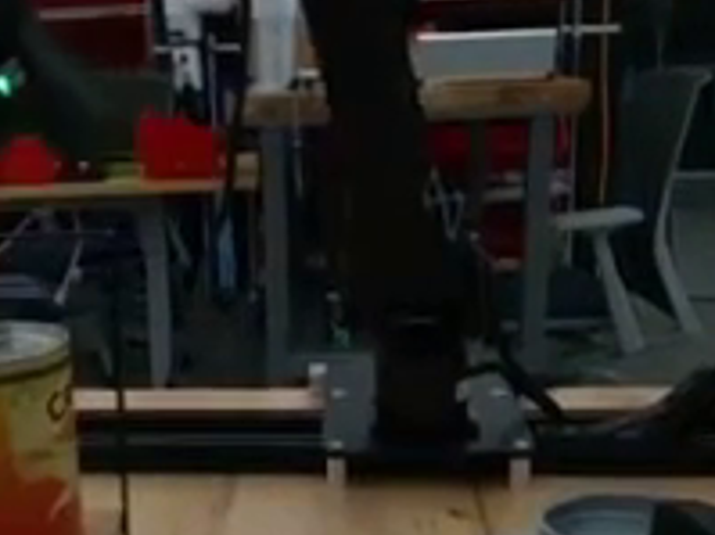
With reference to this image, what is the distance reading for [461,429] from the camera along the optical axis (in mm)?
721

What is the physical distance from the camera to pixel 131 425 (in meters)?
0.758

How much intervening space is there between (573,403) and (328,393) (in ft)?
0.525

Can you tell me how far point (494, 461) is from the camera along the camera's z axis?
705mm

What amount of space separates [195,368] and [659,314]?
1.263m

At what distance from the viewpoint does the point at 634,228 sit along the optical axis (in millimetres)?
2961

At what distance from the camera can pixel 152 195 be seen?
3.015 meters

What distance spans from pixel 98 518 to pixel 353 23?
0.901ft

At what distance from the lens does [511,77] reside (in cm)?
258.5

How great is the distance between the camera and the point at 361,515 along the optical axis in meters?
0.650

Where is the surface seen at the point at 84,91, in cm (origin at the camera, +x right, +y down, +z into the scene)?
(-7.2, -4.6, 30.2)

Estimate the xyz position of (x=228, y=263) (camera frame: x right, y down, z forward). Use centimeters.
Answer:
(-39.6, -0.9, 349.4)

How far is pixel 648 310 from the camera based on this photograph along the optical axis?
3105 millimetres

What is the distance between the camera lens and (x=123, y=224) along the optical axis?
337.7cm

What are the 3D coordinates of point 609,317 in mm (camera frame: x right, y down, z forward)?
(596, 129, 2973)
